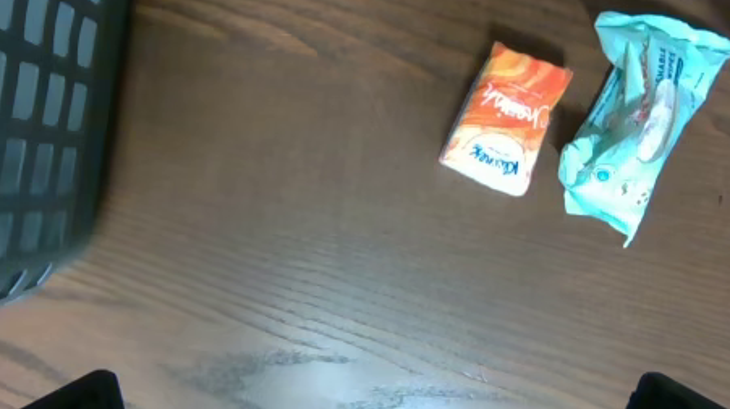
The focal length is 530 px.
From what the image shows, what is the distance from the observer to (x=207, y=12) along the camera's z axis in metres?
0.340

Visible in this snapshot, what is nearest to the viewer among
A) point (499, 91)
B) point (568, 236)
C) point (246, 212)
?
point (499, 91)

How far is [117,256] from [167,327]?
0.058 meters

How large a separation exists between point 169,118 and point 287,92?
0.080 metres

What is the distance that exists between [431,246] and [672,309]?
14.8cm

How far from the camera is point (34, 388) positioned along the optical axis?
353mm

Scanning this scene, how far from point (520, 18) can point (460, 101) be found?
61mm

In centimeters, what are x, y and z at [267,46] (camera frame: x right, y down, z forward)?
(-6.1, -10.0, 33.5)

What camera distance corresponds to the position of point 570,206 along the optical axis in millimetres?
292

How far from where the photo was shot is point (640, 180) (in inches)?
10.68

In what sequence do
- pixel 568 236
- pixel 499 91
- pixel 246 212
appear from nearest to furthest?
pixel 499 91 → pixel 568 236 → pixel 246 212

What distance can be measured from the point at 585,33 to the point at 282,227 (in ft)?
0.718

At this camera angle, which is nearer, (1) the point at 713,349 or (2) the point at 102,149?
(1) the point at 713,349

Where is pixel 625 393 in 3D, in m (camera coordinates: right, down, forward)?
(0.157, 0.114, 0.309)

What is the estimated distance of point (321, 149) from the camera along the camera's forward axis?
0.331m

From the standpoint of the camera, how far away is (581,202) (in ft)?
0.926

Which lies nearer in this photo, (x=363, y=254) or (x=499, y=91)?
(x=499, y=91)

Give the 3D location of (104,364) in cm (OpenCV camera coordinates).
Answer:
(-17.3, 10.7, 34.7)

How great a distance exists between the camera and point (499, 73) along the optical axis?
28.6 centimetres

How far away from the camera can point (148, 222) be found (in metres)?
0.344

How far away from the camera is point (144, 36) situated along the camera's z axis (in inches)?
13.57

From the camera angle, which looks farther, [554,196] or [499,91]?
[554,196]

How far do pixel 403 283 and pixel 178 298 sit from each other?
0.480 ft
